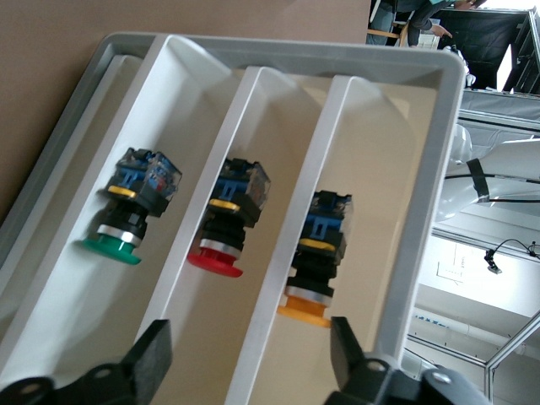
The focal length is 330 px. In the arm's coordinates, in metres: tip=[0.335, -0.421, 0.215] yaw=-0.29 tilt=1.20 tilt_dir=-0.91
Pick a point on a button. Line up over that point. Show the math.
Button: pixel (315, 270)
Going straight down, the gripper lands at: (74, 252)
Gap right in the picture ≈ 0.047 m
Gap up in the picture ≈ 0.004 m
Picture right, in the arm's axes = (cos(yaw), sin(yaw)) = (cos(-0.29), sin(-0.29)) = (0.958, -0.286)
Picture up, in the arm's axes = (-sin(yaw), cos(yaw)) = (0.286, 0.958)
Move = gap right × picture right + gap up × picture up = 0.047 × (0.958, -0.286) + 0.004 × (0.286, 0.958) = (0.046, -0.010) m
Goal = tip + move = (0.335, -0.421) + (0.046, -0.010) = (0.381, -0.431) m
Length of the move = √(0.046² + (-0.010)²) = 0.047 m
Lined up before moving (within 0.02 m)? 0.047 ≥ 0.02, so no
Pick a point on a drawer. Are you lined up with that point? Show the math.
Drawer: pixel (423, 219)
Going straight down, the gripper lands at: (74, 252)
Gap right in the picture ≈ 0.067 m
Gap up in the picture ≈ 0.043 m
Picture right, in the arm's axes = (cos(yaw), sin(yaw)) = (cos(-0.29), sin(-0.29)) = (0.958, -0.286)
Picture up, in the arm's axes = (-sin(yaw), cos(yaw)) = (0.286, 0.958)
Move = gap right × picture right + gap up × picture up = 0.067 × (0.958, -0.286) + 0.043 × (0.286, 0.958) = (0.076, 0.022) m
Goal = tip + move = (0.335, -0.421) + (0.076, 0.022) = (0.411, -0.399) m
Length of the move = √(0.076² + 0.022²) = 0.079 m
Lined up (within 0.02 m)? 0.079 ≥ 0.02, so no
